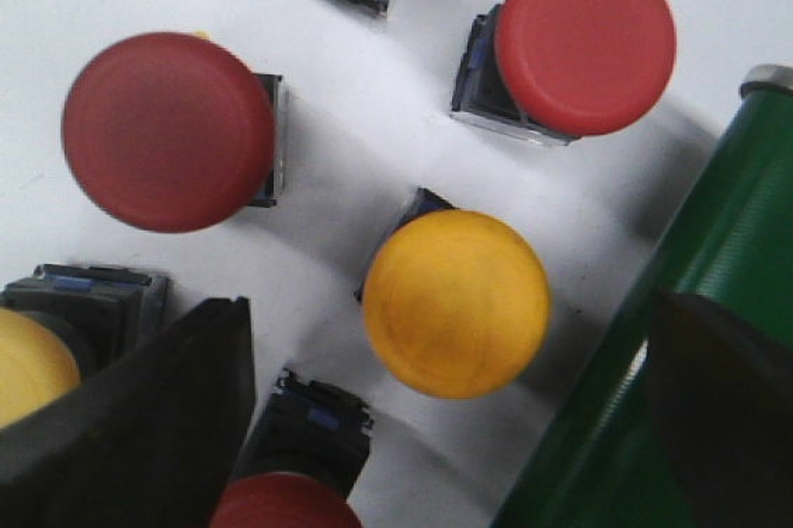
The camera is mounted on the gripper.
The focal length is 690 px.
Give me the width of the round yellow button seen at (456, 287), please. Report lengths in metres. Return JSON. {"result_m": 0.038}
